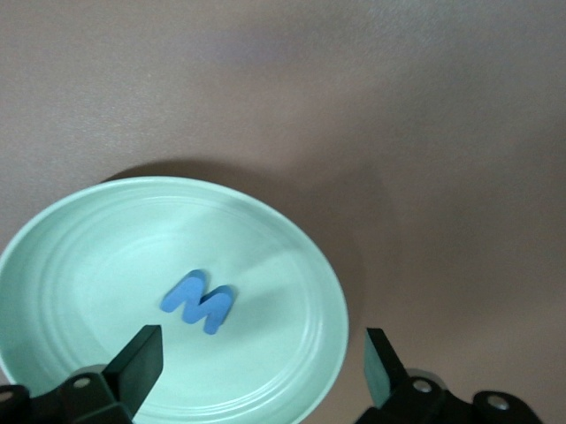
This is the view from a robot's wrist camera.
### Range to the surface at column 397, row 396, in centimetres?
10.0 centimetres, roughly.

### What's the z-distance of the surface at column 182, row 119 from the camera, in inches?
The camera is 7.1 inches from the surface at column 182, row 119.

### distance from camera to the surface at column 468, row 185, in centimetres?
Somewhere near 20.5 centimetres.

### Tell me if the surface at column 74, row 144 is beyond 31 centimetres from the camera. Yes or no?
No.

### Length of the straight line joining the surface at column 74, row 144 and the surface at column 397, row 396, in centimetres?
Looks like 18.8 centimetres.

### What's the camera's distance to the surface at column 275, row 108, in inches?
About 7.1 inches.

